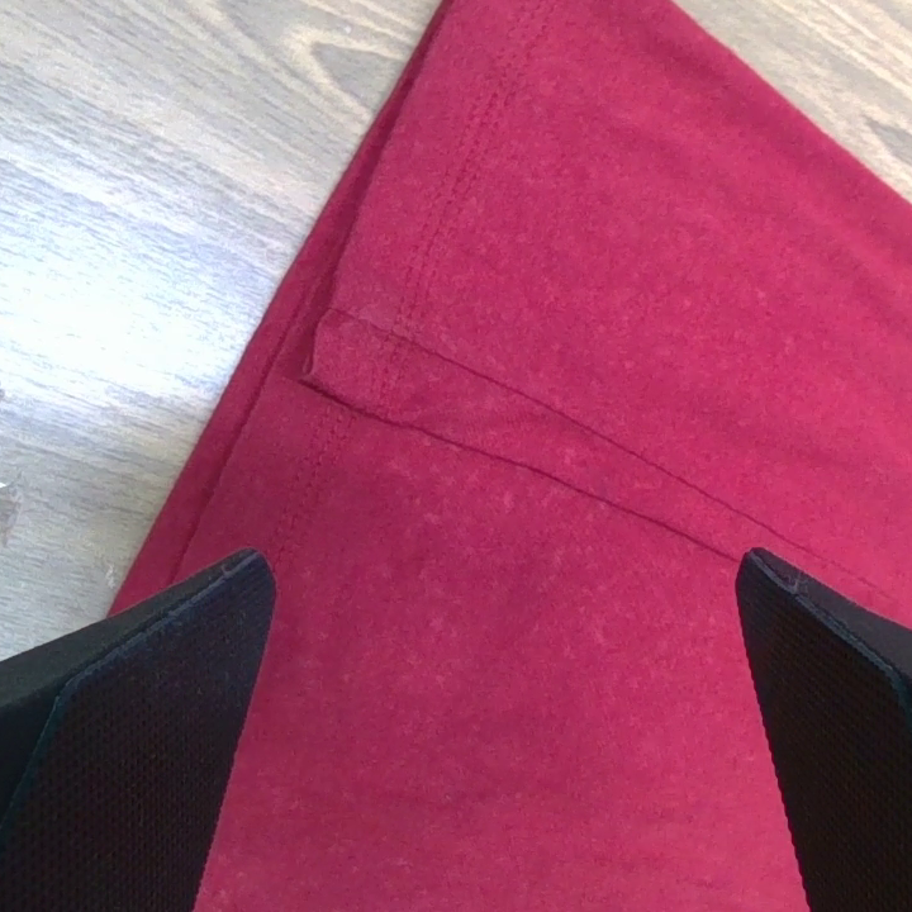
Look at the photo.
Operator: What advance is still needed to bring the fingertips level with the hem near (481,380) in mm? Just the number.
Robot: 82
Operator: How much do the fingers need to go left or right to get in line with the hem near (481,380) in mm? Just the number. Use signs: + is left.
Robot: +9
